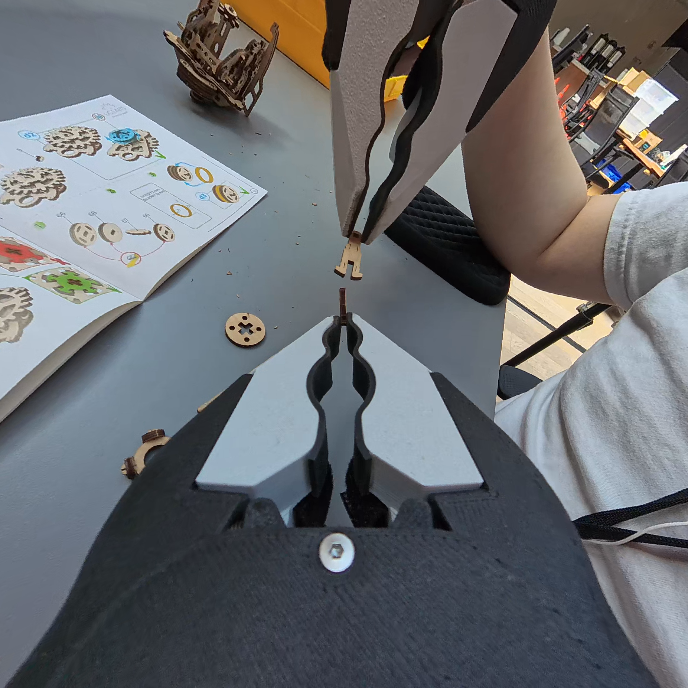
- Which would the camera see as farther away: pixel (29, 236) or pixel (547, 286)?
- Pixel (547, 286).
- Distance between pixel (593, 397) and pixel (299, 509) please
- Around 8.9 in.
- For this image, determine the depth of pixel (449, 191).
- Around 17.6 in.
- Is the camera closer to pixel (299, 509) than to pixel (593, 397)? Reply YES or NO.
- YES.
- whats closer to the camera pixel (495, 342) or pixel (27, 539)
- Pixel (27, 539).
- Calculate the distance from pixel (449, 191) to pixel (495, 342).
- Around 10.8 in.
